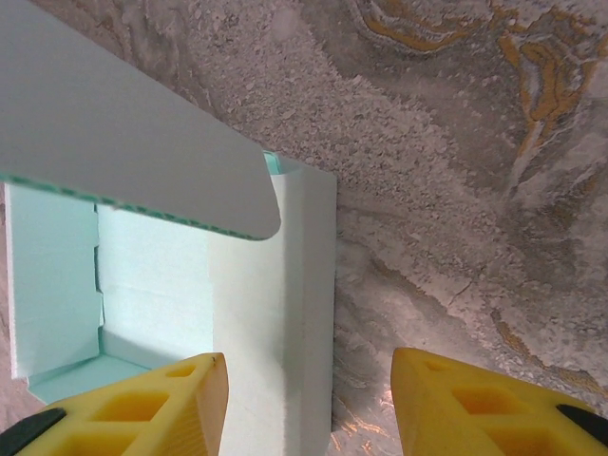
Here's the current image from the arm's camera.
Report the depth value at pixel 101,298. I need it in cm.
21.3 cm
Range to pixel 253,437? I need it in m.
0.114 m
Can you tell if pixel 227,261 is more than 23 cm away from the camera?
no
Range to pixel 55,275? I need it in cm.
19.3 cm
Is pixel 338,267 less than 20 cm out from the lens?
yes
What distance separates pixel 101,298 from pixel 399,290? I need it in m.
0.174 m
